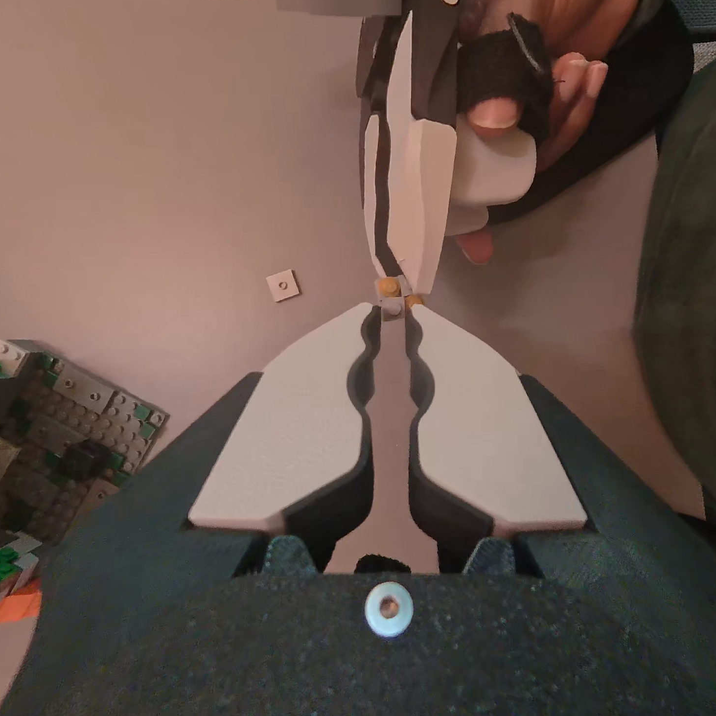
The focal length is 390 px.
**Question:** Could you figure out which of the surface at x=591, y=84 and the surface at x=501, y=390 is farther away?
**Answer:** The surface at x=591, y=84 is further.

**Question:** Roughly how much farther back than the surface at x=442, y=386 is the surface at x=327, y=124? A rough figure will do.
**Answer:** Looks like 0.15 m.

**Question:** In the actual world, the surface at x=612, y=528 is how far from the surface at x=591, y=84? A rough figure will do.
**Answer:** Roughly 0.18 m in a straight line.

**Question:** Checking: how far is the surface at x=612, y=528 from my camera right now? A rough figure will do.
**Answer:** Roughly 0.06 m from the viewpoint.

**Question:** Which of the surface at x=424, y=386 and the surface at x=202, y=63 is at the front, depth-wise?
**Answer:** The surface at x=424, y=386, it seems.

